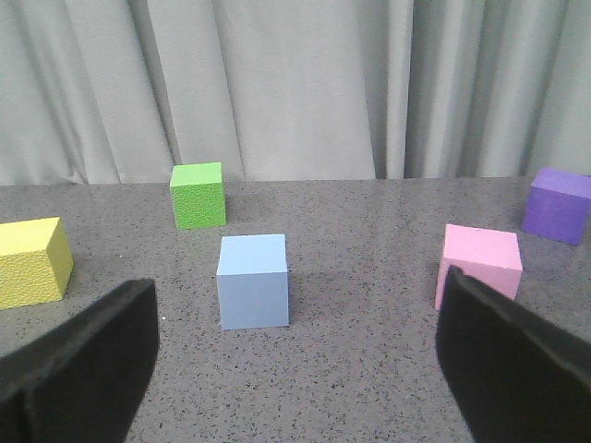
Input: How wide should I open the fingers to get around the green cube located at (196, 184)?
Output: About 6.0 cm
